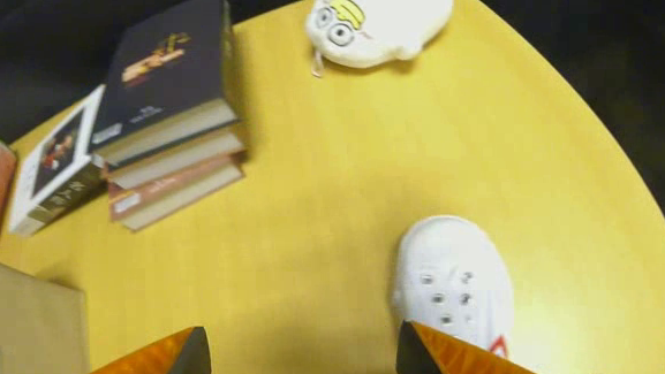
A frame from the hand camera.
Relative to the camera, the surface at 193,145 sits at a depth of 37.2 cm.
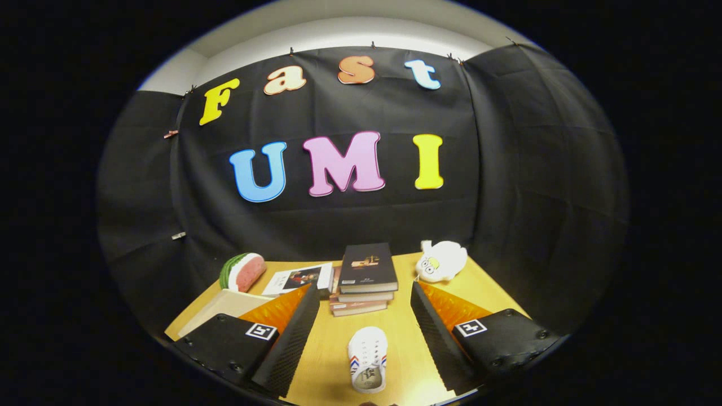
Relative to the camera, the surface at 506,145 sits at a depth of 77.5 cm.
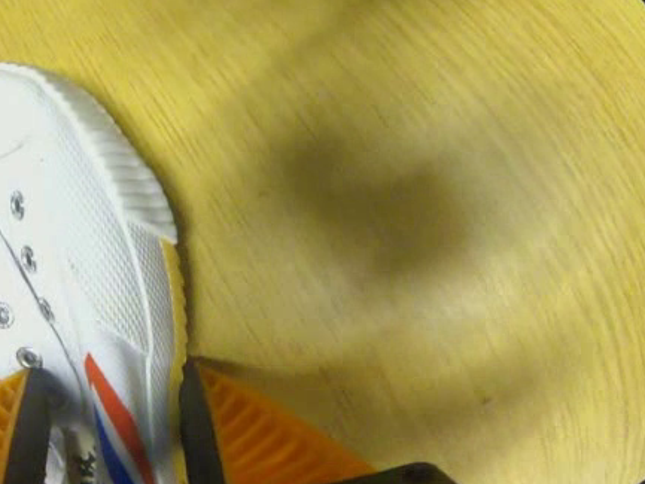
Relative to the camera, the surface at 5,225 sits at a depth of 13.1 cm.
